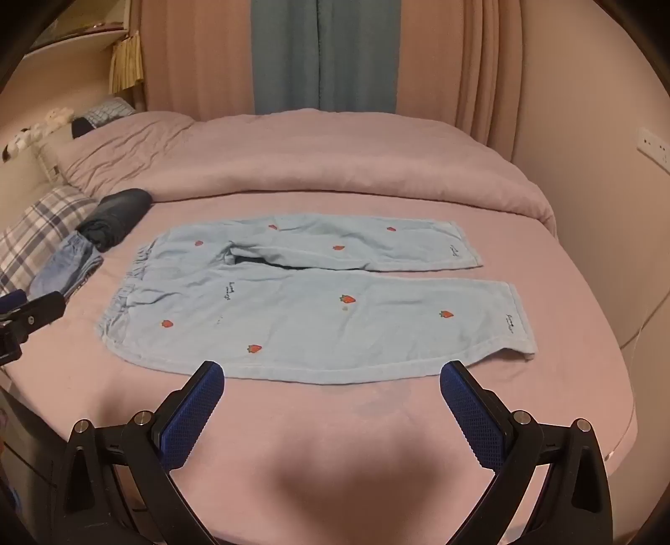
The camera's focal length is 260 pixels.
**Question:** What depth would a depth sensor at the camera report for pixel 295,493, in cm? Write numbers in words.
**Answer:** nineteen centimetres

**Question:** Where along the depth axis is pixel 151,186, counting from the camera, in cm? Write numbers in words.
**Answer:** sixty-two centimetres

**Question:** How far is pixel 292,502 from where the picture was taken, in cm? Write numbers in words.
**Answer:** eighteen centimetres

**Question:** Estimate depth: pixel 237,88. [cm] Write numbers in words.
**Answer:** one hundred five centimetres

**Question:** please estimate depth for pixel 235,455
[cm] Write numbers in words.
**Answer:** twenty-one centimetres

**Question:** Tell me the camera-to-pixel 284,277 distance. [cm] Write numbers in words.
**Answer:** forty centimetres

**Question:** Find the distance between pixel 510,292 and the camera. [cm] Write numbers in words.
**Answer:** thirty-seven centimetres

